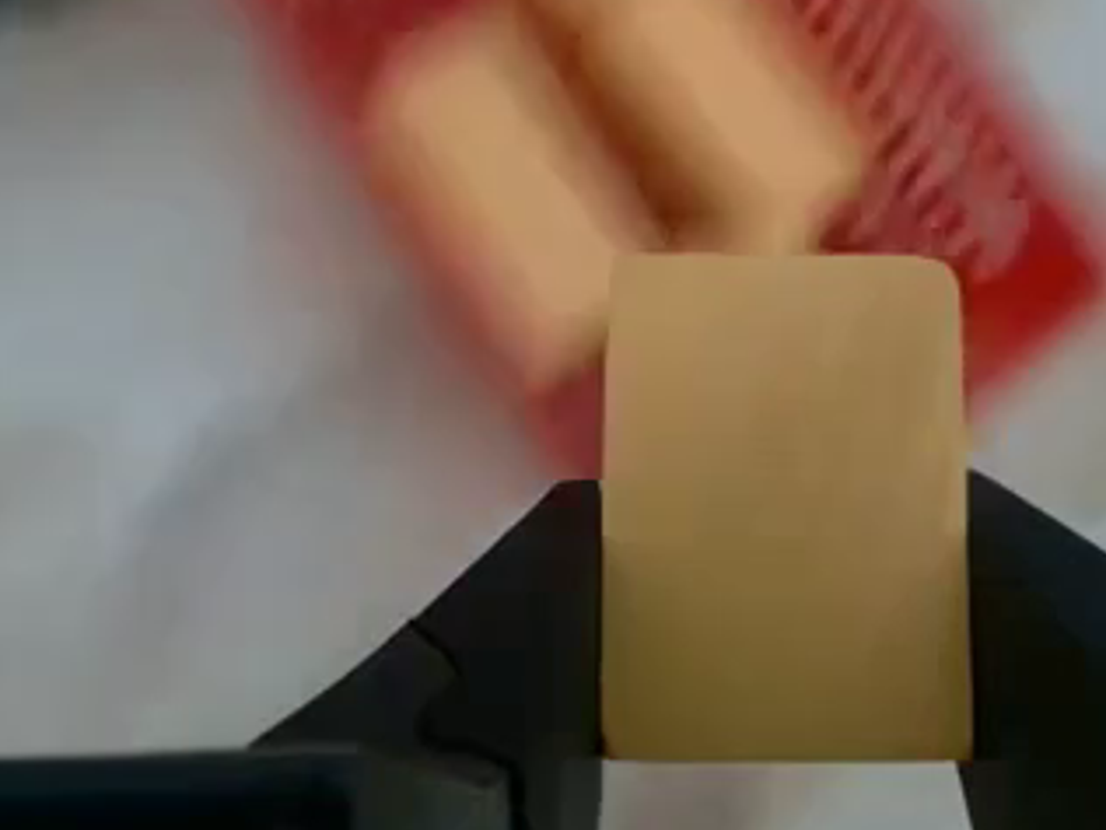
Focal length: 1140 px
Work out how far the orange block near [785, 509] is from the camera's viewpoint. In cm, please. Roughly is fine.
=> 9cm
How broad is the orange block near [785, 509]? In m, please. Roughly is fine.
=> 0.03m
